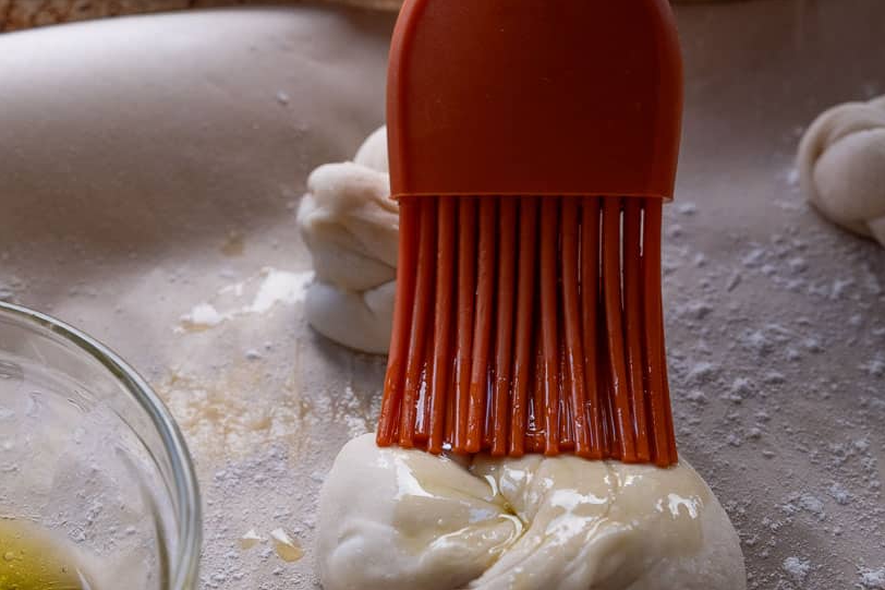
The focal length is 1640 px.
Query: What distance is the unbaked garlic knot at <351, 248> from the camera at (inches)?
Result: 11.5 inches
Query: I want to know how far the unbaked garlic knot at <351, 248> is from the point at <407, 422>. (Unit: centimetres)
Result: 4.8 centimetres
